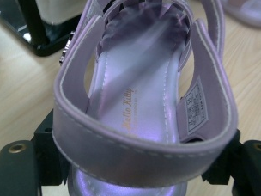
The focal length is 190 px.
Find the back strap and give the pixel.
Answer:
(135, 155)

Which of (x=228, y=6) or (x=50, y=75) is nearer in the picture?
(x=50, y=75)

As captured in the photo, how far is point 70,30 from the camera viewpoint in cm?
21.2

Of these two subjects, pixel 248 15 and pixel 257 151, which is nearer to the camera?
pixel 257 151

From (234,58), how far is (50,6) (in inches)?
9.93

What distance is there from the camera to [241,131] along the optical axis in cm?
17.0

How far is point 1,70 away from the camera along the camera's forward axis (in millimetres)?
181

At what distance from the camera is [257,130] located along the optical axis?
173 millimetres

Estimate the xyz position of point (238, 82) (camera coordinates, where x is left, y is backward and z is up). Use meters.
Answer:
(-0.112, -0.207, 0.017)

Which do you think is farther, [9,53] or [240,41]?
[240,41]

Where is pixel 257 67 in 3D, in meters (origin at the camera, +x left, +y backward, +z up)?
(-0.141, -0.223, 0.034)

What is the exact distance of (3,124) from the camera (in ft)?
0.483

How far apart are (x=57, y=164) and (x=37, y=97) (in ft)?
0.376

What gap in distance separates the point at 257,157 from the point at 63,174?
0.072m

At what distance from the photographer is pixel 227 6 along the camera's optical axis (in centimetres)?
28.2

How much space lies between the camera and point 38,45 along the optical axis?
0.625 feet

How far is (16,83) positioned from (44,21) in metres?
0.089

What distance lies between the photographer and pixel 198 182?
139 mm
